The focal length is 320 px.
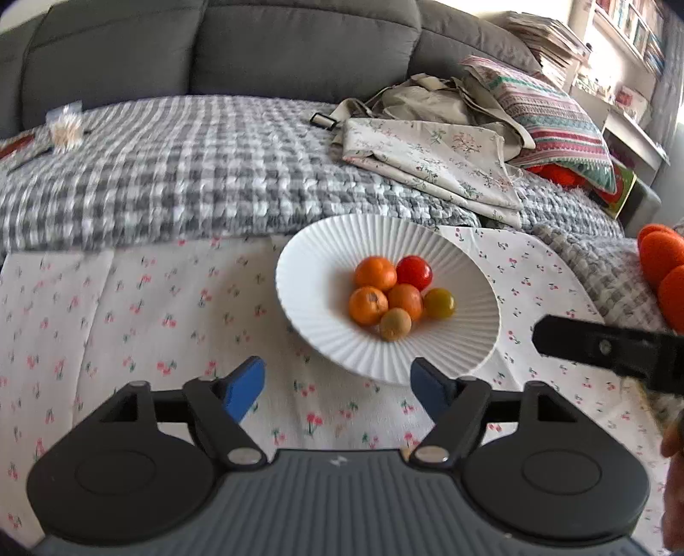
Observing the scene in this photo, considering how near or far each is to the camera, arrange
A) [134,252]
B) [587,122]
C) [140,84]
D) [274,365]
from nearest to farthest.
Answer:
1. [274,365]
2. [134,252]
3. [587,122]
4. [140,84]

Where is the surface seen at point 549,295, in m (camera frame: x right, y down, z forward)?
(0.286, 0.011, 0.360)

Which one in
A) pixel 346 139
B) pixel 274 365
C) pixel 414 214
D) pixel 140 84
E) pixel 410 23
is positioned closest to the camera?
pixel 274 365

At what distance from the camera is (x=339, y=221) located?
0.35 m

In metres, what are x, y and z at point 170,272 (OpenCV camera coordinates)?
(-0.178, -0.015, 0.306)

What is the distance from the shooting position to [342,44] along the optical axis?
643mm

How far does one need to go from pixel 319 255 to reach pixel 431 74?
780mm

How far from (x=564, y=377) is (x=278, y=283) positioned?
0.32 meters

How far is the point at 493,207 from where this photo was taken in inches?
17.93

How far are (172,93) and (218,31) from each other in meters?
0.20

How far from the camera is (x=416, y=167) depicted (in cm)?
42.1

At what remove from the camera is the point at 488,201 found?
45.1 cm

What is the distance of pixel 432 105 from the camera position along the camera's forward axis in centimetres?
59.1

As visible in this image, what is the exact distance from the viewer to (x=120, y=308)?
26.2 cm

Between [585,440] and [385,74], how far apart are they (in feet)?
2.91

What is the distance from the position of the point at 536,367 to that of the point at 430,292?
152mm

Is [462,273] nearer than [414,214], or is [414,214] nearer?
[462,273]

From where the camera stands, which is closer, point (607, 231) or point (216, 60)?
point (607, 231)

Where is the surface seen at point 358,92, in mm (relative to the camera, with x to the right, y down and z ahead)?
(54, -501, 709)

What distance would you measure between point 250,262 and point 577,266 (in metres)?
0.46

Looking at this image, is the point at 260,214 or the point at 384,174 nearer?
the point at 260,214

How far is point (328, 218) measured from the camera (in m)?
0.34

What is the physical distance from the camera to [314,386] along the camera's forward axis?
0.25 metres
